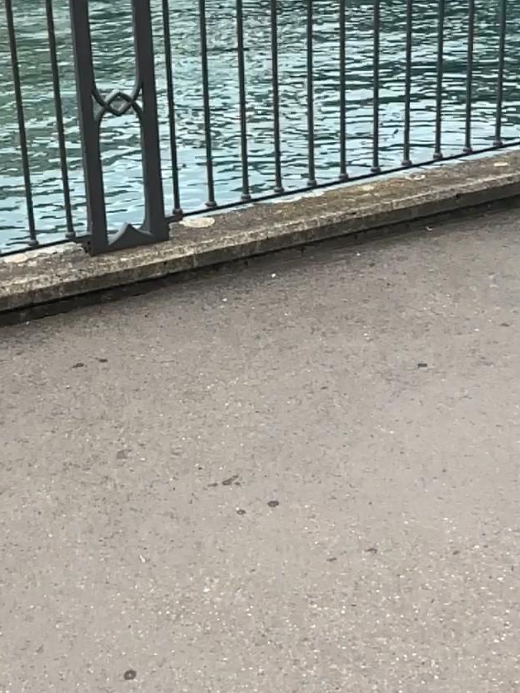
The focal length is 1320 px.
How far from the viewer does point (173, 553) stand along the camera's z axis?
2777mm

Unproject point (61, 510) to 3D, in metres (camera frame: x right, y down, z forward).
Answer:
(-0.44, 0.37, 2.95)

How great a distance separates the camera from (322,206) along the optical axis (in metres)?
4.61

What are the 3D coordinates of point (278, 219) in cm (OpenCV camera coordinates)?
(6, -44, 455)

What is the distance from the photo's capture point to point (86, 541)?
2828 millimetres

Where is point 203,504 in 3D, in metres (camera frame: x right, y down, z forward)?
(-0.12, 0.35, 2.96)

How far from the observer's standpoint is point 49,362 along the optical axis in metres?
3.68

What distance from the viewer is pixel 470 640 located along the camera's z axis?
2.48 meters

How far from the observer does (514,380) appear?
11.4 ft

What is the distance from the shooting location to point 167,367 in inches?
143

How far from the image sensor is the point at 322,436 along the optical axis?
3.24 meters

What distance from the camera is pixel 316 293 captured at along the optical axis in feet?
13.4
